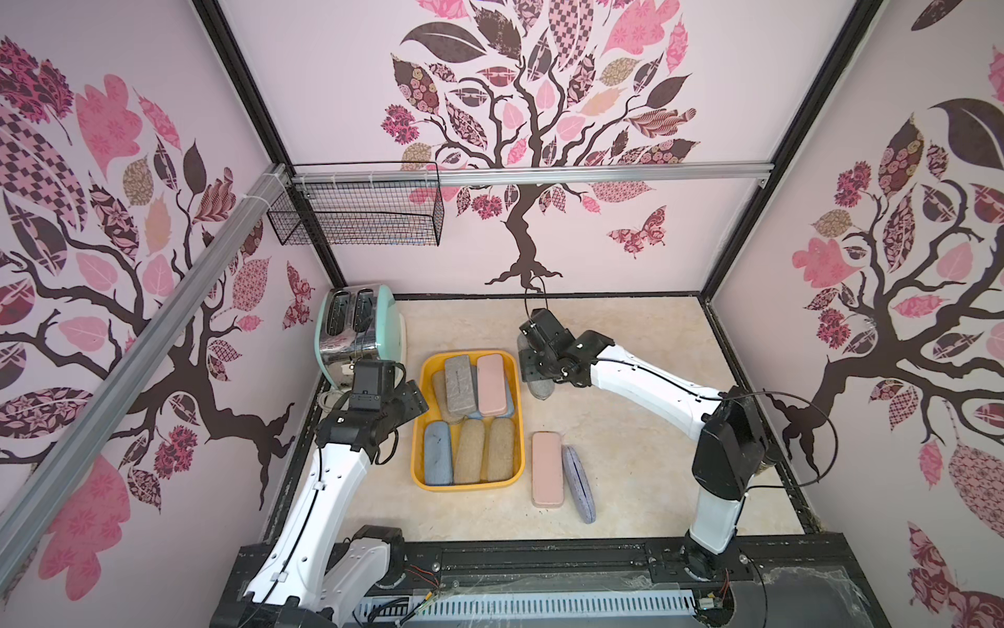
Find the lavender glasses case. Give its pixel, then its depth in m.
(576, 475), 0.812 m
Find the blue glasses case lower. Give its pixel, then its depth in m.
(475, 415), 0.927 m
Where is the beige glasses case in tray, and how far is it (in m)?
(499, 450), 0.868 m
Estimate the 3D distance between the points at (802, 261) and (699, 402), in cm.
62.9
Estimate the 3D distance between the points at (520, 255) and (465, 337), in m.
0.308
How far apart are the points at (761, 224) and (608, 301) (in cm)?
45.9
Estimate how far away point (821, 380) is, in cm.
83.4
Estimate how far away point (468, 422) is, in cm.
92.3
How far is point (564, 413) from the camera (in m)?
0.973
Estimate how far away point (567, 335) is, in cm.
67.1
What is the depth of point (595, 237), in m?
1.138
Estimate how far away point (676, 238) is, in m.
1.148
